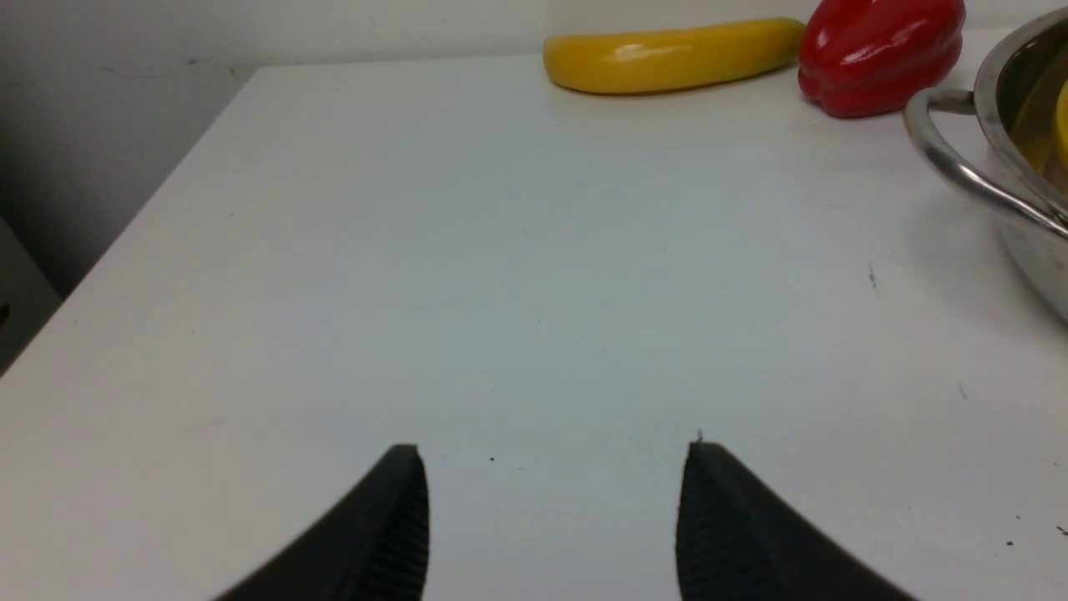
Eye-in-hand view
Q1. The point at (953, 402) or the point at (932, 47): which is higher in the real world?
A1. the point at (932, 47)

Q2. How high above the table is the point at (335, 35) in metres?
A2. 0.017 m

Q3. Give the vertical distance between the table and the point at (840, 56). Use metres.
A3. 0.041 m

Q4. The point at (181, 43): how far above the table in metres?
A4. 0.015 m

